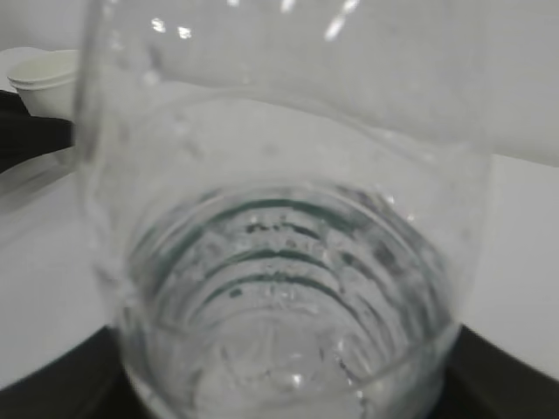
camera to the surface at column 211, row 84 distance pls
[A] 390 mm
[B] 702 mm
[A]
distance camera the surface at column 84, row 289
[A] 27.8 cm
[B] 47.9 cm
[A]
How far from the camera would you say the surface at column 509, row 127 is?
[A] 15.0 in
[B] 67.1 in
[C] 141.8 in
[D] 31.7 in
[A]
